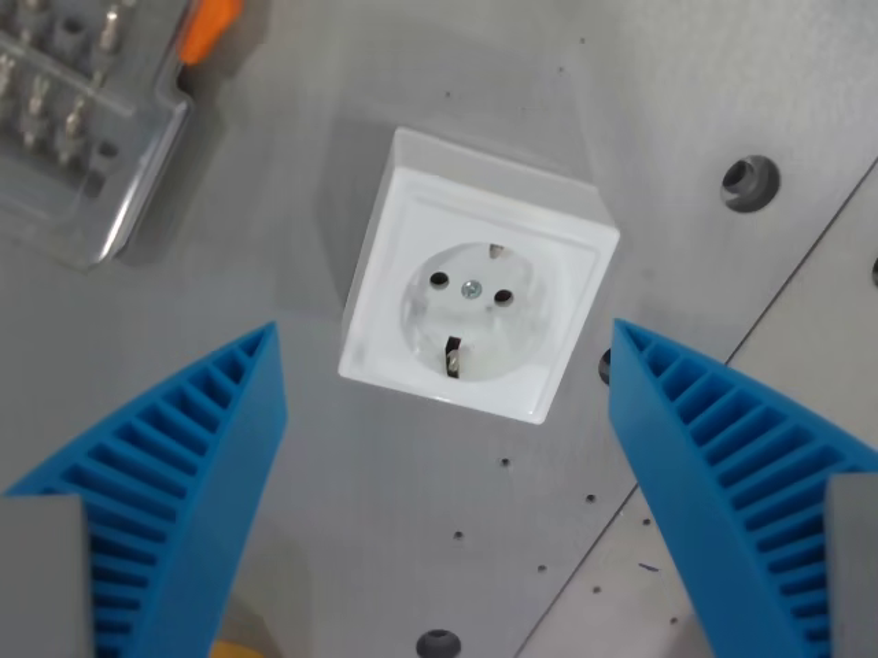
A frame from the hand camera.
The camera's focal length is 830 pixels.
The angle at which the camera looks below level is 65 deg.
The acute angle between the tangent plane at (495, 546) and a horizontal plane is 0 deg.
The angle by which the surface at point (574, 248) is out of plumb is 78 deg.
